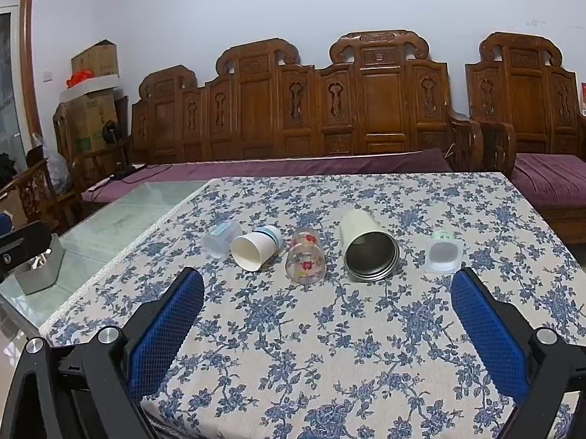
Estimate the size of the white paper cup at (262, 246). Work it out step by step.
Real size ≈ 10.2 cm
Endpoints: (234, 258), (283, 238)
Apparent size = √((283 - 234)² + (258 - 238)²) = 53 px
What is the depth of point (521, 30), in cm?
125.7
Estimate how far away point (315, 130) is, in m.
1.605
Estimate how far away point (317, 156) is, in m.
1.625
